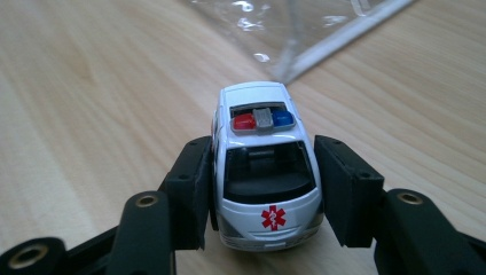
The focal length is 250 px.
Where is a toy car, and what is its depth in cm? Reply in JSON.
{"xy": [268, 209], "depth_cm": 7.3}
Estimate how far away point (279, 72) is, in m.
0.160
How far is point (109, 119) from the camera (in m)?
0.143
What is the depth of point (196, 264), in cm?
10.1
